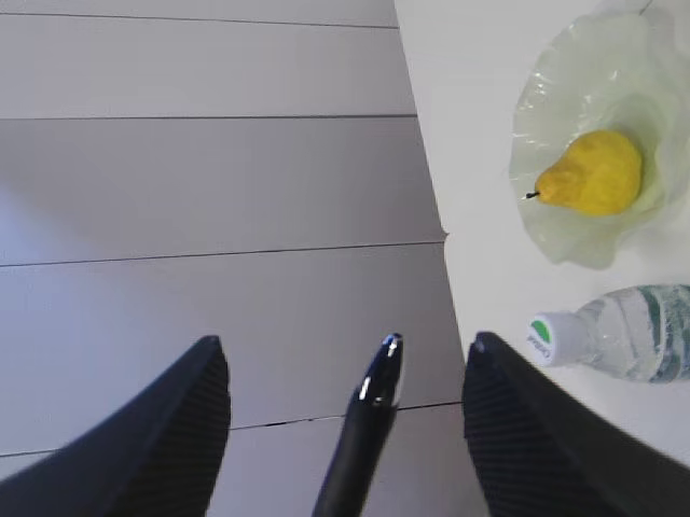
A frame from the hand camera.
Q1. How far into the scene is the pale green plate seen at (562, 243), counting from the camera? Answer in a sentence.
A1. The camera is separated from the pale green plate by 51.4 cm.

Q2. How far do the fingertips need to slide left or right to match up with the pale green plate? Answer in a sentence.
A2. I need to move sideways to line up with the pale green plate, and the move is 21.9 cm to the right.

Q3. how much further forward from the gripper tips to the pear
Answer in a sentence.
A3. Ignoring sideways offset, the pear is ahead of the fingertips along the tool axis by 33.3 cm.

